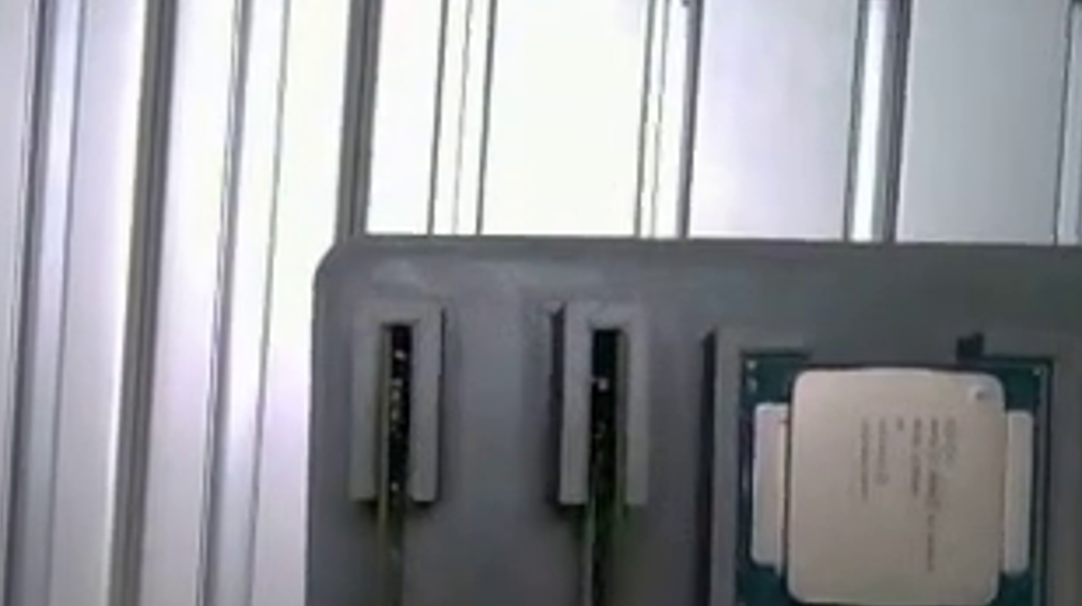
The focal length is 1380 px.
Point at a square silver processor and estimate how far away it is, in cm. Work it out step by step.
Position in the image: (898, 453)
Endpoints: (786, 488), (1003, 488)
Span in the image = 1003 - 786 = 217 px
Physical span ≈ 3.8 cm
Depth = focal length × physical span / span in the image = 1380 × 3.8 / 217 = 24.2 cm
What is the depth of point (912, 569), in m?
0.240
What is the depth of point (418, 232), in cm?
26.7
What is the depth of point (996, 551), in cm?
24.0
